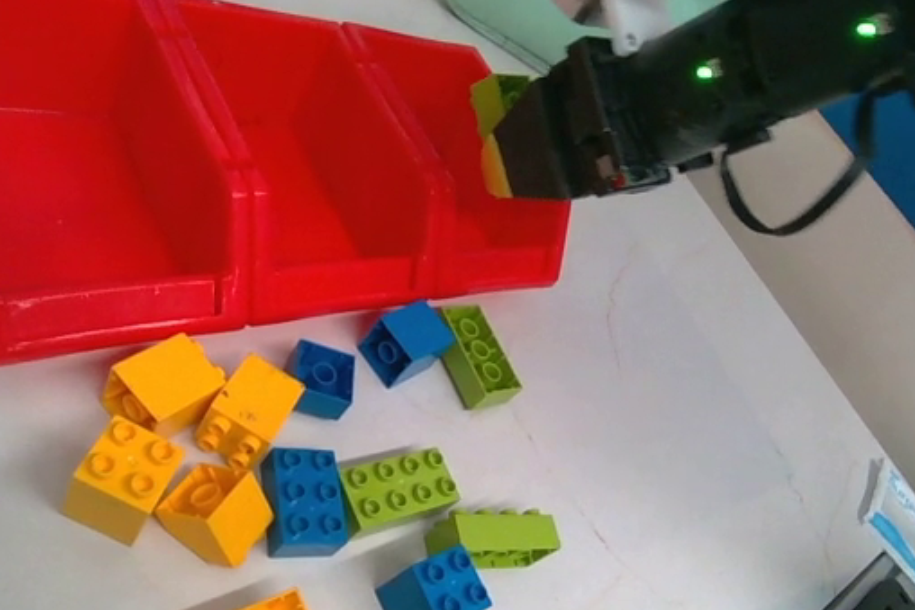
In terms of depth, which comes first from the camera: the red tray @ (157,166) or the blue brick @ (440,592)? That's the blue brick.
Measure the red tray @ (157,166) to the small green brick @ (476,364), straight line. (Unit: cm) I get 20.8 cm.
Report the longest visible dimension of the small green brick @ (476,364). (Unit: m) 0.068 m.
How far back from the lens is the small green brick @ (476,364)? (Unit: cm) Roughly 43.2 cm from the viewpoint.
